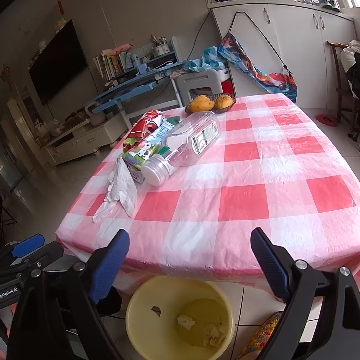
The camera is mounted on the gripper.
How far is the carton at (145, 151) from me, looking through this camera?
10.2 inches

Which is closest to the camera between the surface at (274, 132) and the tabletop at (245, 199)?
The tabletop at (245, 199)

The surface at (207, 70) and the surface at (151, 126): which of them is farther from the lens?
The surface at (207, 70)

Estimate the distance between the camera and the surface at (165, 328).
13.1 inches

